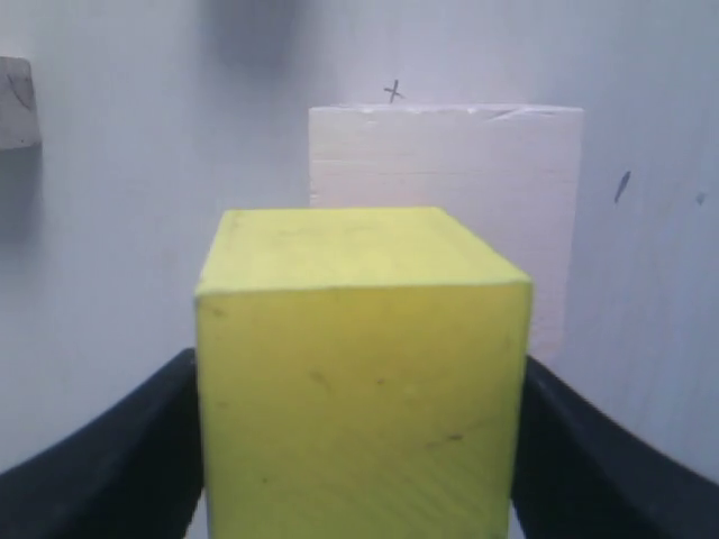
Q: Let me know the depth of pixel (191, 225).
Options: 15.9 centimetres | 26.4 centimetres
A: 26.4 centimetres
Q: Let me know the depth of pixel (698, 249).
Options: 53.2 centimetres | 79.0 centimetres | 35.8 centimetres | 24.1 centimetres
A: 24.1 centimetres
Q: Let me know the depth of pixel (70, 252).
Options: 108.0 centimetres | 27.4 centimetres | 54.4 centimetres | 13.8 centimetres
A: 27.4 centimetres
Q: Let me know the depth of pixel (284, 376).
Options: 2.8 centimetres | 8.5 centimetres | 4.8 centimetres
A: 8.5 centimetres
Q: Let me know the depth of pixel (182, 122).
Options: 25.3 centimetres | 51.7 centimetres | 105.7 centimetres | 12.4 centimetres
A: 25.3 centimetres
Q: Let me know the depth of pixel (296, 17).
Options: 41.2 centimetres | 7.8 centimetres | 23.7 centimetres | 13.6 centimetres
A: 23.7 centimetres
